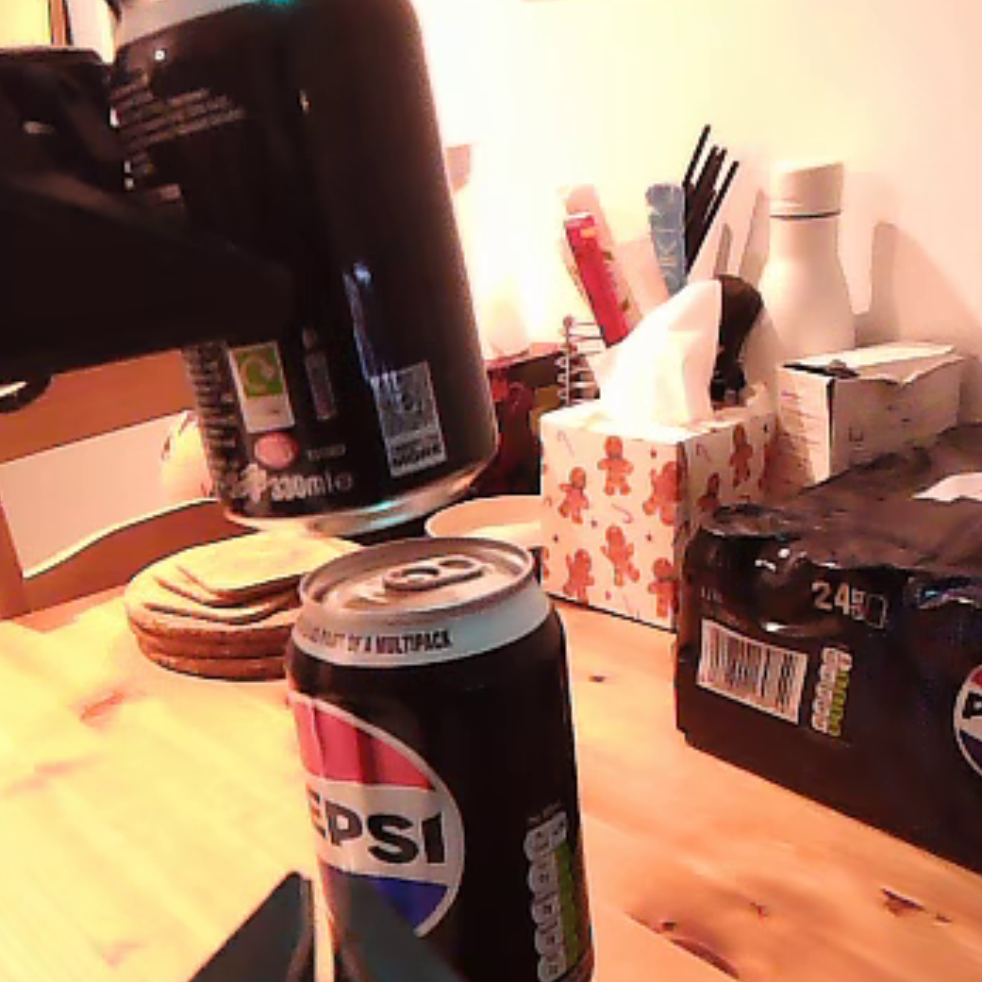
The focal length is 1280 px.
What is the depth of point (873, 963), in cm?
50.0
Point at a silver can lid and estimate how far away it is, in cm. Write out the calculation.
Location: (425, 601)
Endpoints: (305, 608), (542, 594)
Apparent span = √((542 − 305)² + (608 − 594)²) = 237 px
Physical span ≈ 5.2 cm
Distance from the camera = focal length × physical span ÷ apparent span = 1280 × 5.2 ÷ 237 = 28.1 cm
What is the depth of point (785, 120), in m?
0.810
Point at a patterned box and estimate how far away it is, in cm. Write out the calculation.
Location: (632, 488)
Endpoints: (658, 426), (664, 627)
Apparent span = √((664 − 658)² + (627 − 426)²) = 201 px
Physical span ≈ 12.6 cm
Distance from the camera = focal length × physical span ÷ apparent span = 1280 × 12.6 ÷ 201 = 80.2 cm
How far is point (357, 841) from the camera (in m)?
0.289
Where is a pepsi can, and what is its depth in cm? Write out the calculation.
Location: (431, 706)
Endpoints: (312, 816), (574, 791)
Apparent span = √((574 − 312)² + (816 − 791)²) = 263 px
Physical span ≈ 6.0 cm
Distance from the camera = focal length × physical span ÷ apparent span = 1280 × 6.0 ÷ 263 = 29.2 cm
